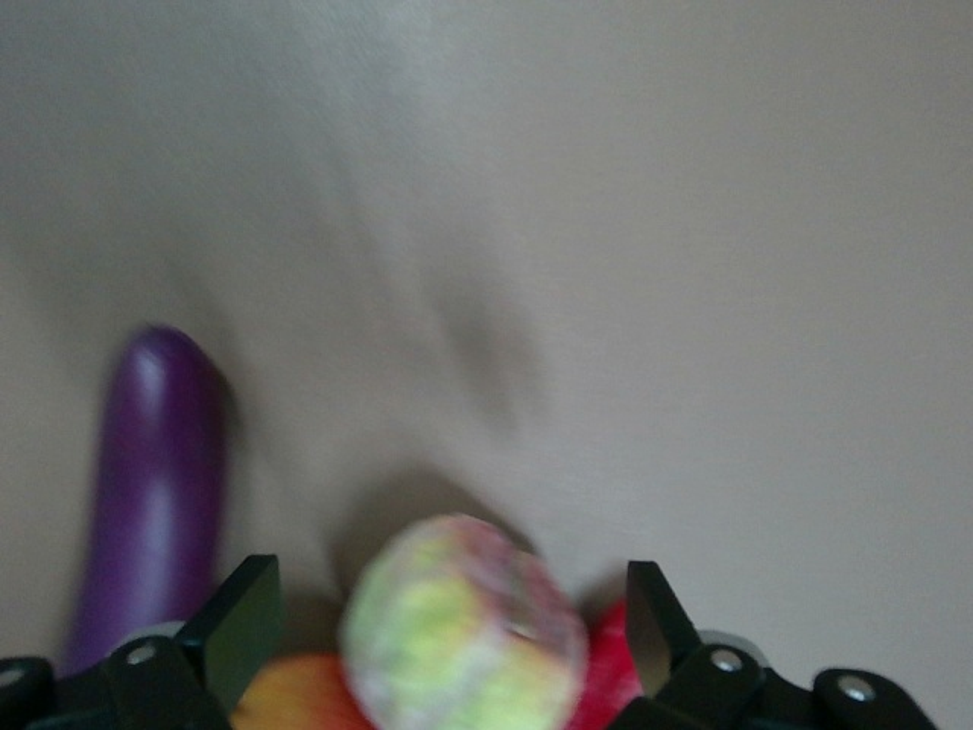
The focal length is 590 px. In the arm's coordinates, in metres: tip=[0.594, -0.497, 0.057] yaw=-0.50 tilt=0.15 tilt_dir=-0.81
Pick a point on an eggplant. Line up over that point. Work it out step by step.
Eggplant: pixel (160, 479)
Where the gripper would land: (450, 568)
Error right in the image ≈ -0.081 m
Error up in the image ≈ 0.033 m
Image right, in the arm's axes = (cos(yaw), sin(yaw)) = (cos(-0.50), sin(-0.50)) = (0.878, -0.479)
Image up, in the arm's axes = (-sin(yaw), cos(yaw)) = (0.479, 0.878)
Move = error right * image right + error up * image up = -0.081 * (0.878, -0.479) + 0.033 * (0.479, 0.878) = (-0.055, 0.068) m
Goal = tip + move = (0.594, -0.497) + (-0.055, 0.068) = (0.539, -0.429) m
Length of the move = sqrt((-0.055)^2 + 0.068^2) = 0.087 m
Lined up before moving (within 0.02 m)? 0.087 >= 0.02, so no
